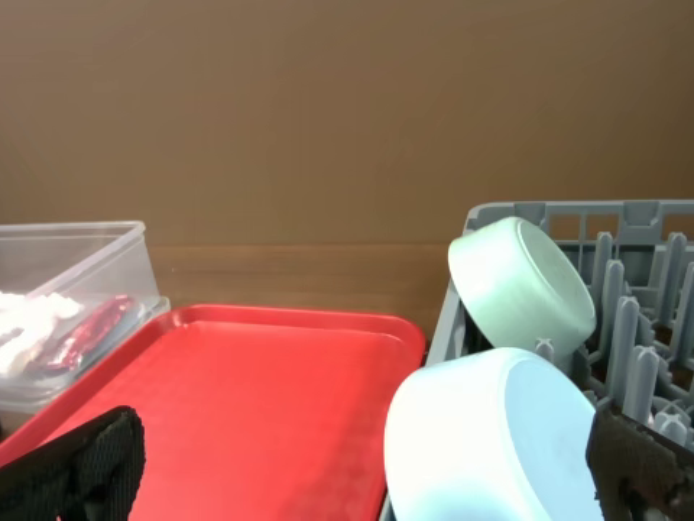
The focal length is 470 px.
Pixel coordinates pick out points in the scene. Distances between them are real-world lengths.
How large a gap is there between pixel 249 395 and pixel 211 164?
1.287ft

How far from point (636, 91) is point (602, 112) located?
3.9 centimetres

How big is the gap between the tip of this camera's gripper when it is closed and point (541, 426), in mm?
122

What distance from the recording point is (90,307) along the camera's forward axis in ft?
1.546

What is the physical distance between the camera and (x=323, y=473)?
31.5cm

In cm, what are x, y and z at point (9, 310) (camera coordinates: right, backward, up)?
(-27.1, -38.4, -4.0)

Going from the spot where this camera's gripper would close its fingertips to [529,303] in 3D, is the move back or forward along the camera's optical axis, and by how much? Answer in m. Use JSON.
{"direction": "forward", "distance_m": 0.202}

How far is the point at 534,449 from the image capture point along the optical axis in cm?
17.3

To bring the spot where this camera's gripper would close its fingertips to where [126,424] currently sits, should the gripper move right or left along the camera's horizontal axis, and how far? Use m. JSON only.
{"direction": "left", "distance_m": 0.045}

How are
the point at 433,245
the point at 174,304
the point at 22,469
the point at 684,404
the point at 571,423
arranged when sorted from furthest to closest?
the point at 433,245 > the point at 174,304 > the point at 684,404 > the point at 571,423 > the point at 22,469

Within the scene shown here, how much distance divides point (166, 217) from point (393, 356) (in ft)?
1.576

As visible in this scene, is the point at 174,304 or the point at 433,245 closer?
the point at 174,304

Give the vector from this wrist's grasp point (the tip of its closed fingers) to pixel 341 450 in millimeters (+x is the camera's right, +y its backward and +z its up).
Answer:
(-7, -235, -99)

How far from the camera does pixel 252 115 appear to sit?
0.629 metres

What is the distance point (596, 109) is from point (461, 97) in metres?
0.152

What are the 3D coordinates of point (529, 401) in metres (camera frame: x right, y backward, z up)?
(0.075, -0.189, -0.058)

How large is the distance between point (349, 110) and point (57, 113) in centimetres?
45.0

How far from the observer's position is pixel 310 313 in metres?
0.481

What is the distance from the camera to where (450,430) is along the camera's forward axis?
18.1cm

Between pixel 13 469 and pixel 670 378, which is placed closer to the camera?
pixel 13 469

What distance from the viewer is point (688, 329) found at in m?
0.341

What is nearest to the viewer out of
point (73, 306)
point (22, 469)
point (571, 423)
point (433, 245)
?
point (22, 469)

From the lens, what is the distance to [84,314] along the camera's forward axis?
0.479m

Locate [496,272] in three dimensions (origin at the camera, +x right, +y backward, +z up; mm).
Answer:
(99, -308, -8)

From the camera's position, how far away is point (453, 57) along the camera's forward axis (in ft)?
1.755

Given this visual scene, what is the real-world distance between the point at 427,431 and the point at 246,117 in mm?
543

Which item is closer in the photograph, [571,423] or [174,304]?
[571,423]
